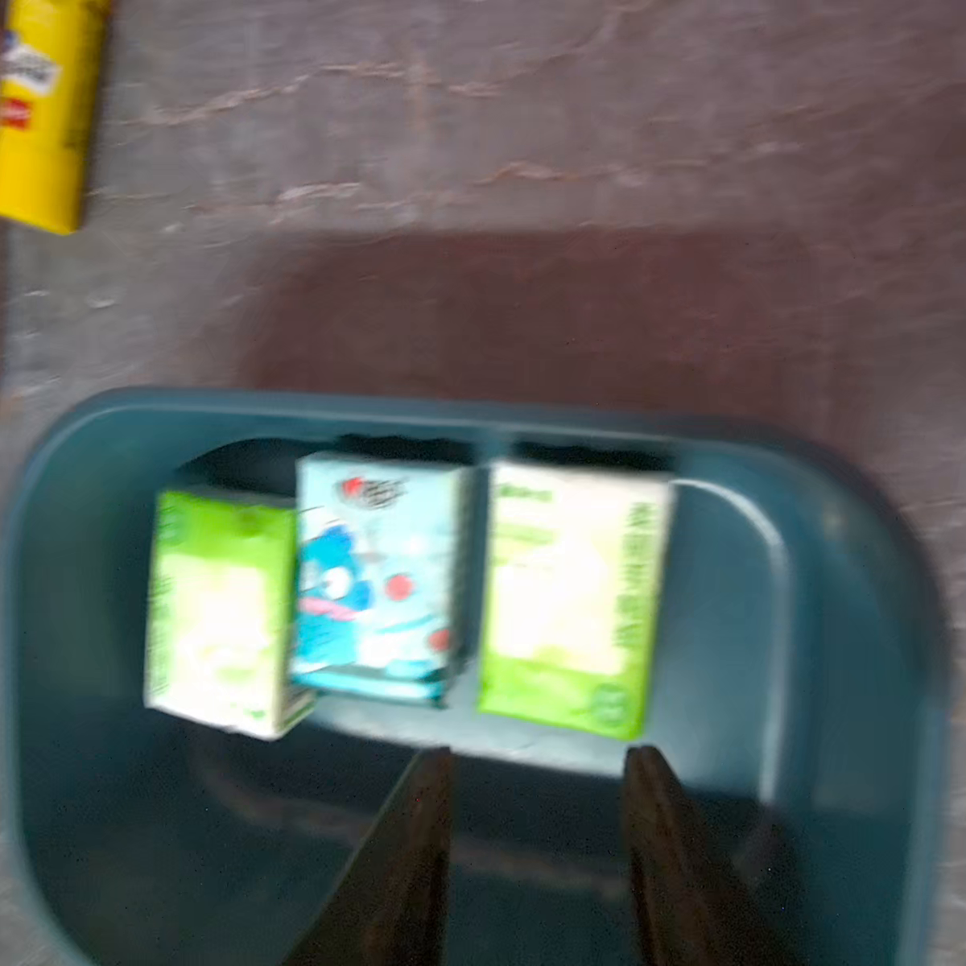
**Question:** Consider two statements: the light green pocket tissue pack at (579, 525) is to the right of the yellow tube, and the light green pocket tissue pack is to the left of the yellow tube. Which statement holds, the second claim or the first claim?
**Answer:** the first claim

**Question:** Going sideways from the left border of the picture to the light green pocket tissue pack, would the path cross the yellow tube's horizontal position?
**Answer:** yes

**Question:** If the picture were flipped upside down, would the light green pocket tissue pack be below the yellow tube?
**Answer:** no

